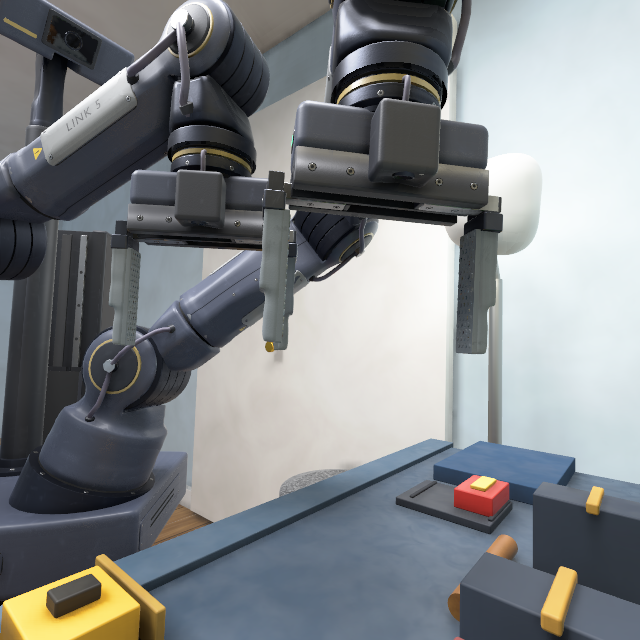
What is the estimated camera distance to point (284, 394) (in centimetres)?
189.0

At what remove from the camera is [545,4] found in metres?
1.330

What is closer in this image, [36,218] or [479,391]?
[36,218]

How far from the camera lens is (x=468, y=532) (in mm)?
521

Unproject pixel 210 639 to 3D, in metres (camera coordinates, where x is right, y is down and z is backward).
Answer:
(-0.089, 0.259, -0.320)

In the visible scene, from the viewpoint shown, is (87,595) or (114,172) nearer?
(87,595)

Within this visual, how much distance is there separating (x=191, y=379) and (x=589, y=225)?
7.252 feet

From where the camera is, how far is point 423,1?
0.231 metres

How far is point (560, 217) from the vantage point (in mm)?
1260

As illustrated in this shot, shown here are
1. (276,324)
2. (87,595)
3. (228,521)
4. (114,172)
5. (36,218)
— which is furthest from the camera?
(228,521)

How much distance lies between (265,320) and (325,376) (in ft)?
5.062

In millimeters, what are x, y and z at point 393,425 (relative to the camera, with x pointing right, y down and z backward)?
(282, 404, -1511)

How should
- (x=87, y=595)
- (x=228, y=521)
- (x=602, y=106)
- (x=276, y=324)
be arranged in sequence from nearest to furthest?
(x=276, y=324), (x=87, y=595), (x=228, y=521), (x=602, y=106)

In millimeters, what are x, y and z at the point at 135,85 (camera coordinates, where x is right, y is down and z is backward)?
(-146, -186, -312)

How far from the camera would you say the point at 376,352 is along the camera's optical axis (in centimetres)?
158.0

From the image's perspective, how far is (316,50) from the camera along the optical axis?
2.004 metres

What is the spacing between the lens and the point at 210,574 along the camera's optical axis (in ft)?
1.342

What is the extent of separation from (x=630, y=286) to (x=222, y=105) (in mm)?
1283

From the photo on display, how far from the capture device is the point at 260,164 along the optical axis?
211.7 centimetres

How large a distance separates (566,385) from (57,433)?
51.65 inches

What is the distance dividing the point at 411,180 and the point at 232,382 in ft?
6.723

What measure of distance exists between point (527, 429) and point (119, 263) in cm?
134.2

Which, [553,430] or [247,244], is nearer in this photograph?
[247,244]
